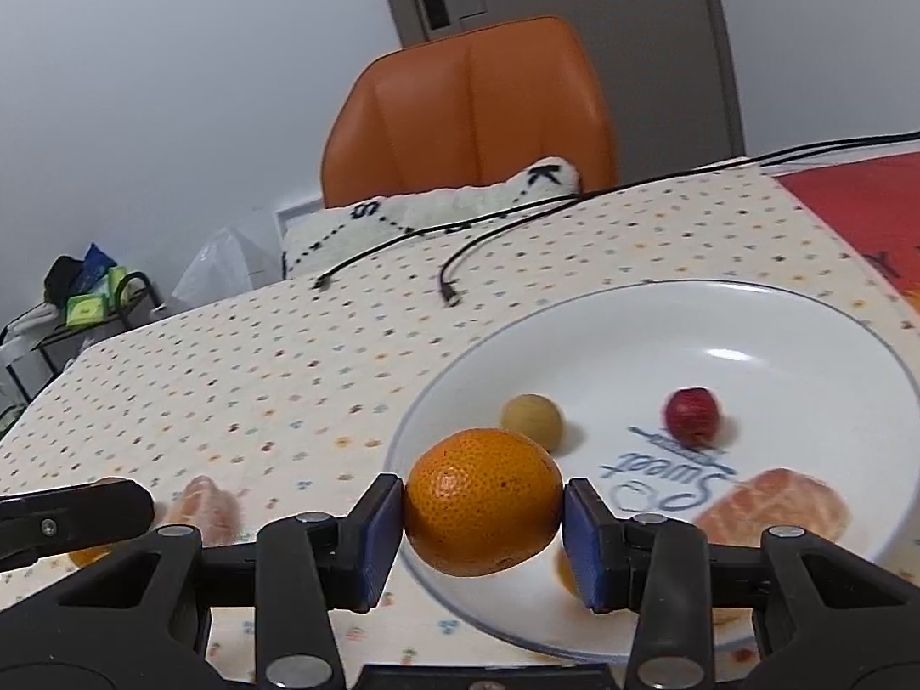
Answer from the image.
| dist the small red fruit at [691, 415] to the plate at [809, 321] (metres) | 0.073 |
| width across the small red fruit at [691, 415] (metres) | 0.024 |
